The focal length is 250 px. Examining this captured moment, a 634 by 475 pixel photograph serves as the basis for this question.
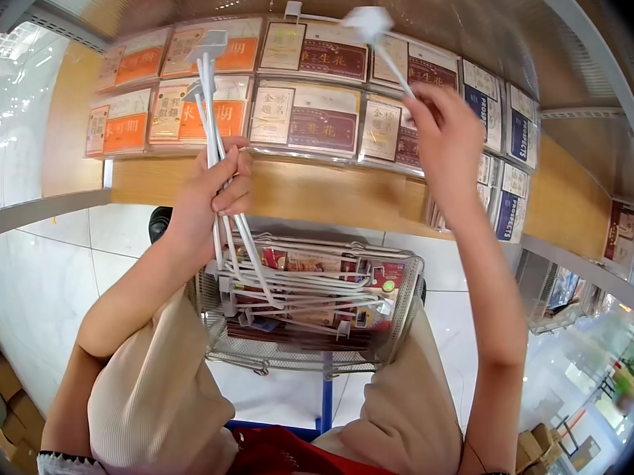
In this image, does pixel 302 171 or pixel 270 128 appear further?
pixel 302 171

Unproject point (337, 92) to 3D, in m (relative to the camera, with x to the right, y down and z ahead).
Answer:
(0.029, -0.195, 0.296)

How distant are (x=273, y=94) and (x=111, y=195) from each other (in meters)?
0.378

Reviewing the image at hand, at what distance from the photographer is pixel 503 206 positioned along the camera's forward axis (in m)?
0.352

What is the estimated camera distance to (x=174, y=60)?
249mm

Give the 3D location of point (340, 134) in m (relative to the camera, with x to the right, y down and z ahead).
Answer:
(0.031, -0.135, 0.310)

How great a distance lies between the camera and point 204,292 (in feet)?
1.279

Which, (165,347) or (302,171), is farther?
(302,171)

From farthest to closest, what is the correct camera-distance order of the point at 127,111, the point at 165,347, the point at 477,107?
the point at 477,107, the point at 127,111, the point at 165,347

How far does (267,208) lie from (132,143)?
25.2cm

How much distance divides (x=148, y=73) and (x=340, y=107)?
0.967ft

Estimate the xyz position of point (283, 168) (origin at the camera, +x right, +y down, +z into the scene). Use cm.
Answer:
(-5.6, -11.6, 40.7)

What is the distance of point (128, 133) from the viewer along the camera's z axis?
269 mm

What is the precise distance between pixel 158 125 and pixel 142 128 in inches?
1.07

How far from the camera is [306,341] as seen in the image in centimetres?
46.0

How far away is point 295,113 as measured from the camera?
0.987 feet

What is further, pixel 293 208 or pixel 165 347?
pixel 293 208

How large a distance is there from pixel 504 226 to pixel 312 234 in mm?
390

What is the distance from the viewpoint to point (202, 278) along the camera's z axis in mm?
383

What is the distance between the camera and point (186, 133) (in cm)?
28.4

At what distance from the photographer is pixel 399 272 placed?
1.366ft

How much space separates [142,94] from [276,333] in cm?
46.9

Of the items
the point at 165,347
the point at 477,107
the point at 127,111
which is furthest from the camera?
the point at 477,107
